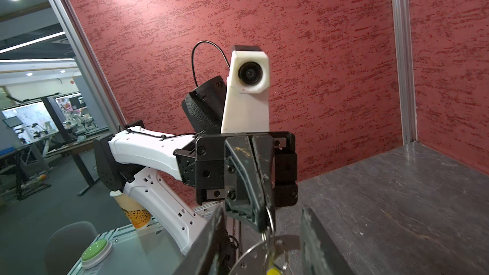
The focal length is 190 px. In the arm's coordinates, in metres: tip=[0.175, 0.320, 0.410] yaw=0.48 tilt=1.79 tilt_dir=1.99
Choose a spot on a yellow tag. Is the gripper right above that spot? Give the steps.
Yellow tag: at (273, 274)
Where the gripper would land: (270, 261)
Error right in the image ≈ -0.002 m
Error up in the image ≈ 0.005 m (measured parallel to the ground, though from here the point appears below the landing spot)
Image right, in the arm's axes = (cos(yaw), sin(yaw)) = (cos(0.48), sin(0.48)) = (0.887, 0.462)
Image up, in the arm's axes = (-sin(yaw), cos(yaw)) = (-0.462, 0.887)
Move = error right × image right + error up × image up = -0.002 × (0.887, 0.462) + 0.005 × (-0.462, 0.887) = (-0.004, 0.004) m
New position = tip + move = (0.175, 0.320) + (-0.004, 0.004) = (0.171, 0.324) m
Distance to move = √((-0.004)² + 0.004²) = 0.006 m
Lined up (within 0.02 m)? 0.006 < 0.02, so yes
